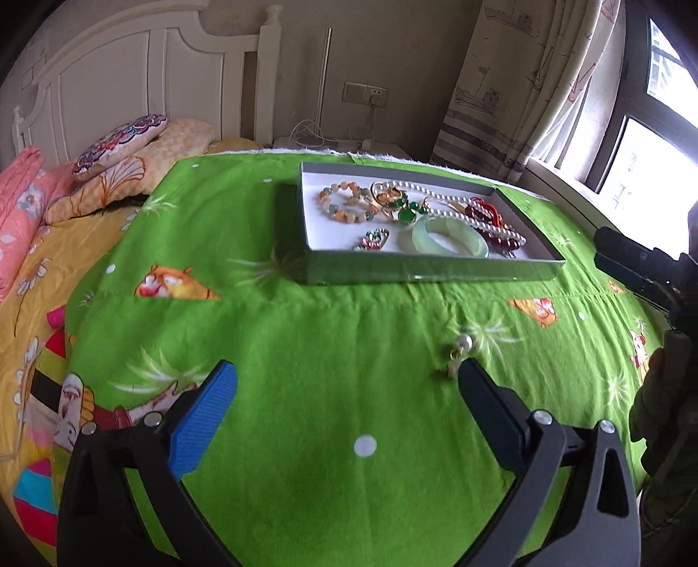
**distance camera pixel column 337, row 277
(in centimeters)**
19.4 centimeters

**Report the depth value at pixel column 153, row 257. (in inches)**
7.2 inches

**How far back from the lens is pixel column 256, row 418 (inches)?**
4.9 inches

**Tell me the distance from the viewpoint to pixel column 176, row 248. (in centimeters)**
19.9 centimeters

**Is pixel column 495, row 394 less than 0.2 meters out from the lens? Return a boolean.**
true

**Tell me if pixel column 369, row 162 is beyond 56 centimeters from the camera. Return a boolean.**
false

